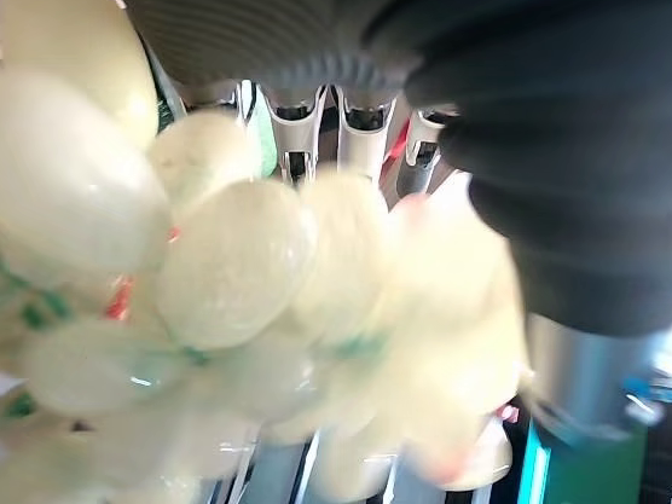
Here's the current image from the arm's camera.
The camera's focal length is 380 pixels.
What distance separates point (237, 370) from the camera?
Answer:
Approx. 88 mm.
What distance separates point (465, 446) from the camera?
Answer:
Approx. 99 mm.
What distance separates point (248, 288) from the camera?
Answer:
Approx. 77 mm.
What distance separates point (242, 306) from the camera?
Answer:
Approx. 78 mm.
